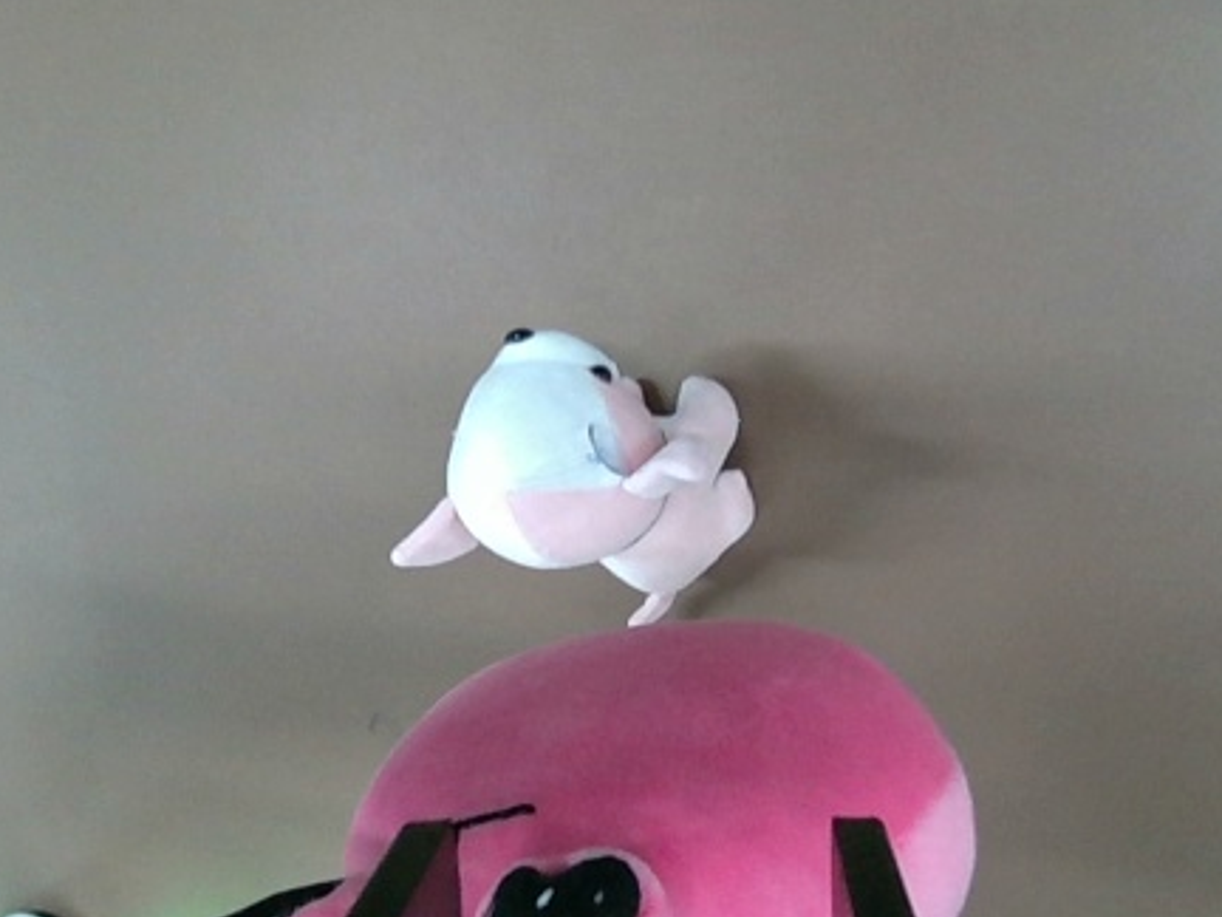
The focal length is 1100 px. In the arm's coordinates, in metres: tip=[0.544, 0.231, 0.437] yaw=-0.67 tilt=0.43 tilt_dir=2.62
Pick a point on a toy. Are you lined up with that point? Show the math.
Toy: pixel (708, 847)
Spot straight below the gripper: (792, 708)
Offset right in the picture ≈ -0.006 m
Offset up in the picture ≈ -0.017 m
Picture right, in the arm's axes = (cos(yaw), sin(yaw)) = (cos(-0.67), sin(-0.67)) = (0.784, -0.621)
Picture up, in the arm's axes = (-sin(yaw), cos(yaw)) = (0.621, 0.784)
Move = offset right · picture right + offset up · picture up = -0.006 · (0.784, -0.621) + (-0.017) · (0.621, 0.784) = (-0.015, -0.010) m
Goal = tip + move = (0.544, 0.231) + (-0.015, -0.010) = (0.529, 0.221) m
Length of the move = √((-0.015)² + (-0.010)²) = 0.018 m
Lined up (within 0.02 m)? 0.018 < 0.02, so yes
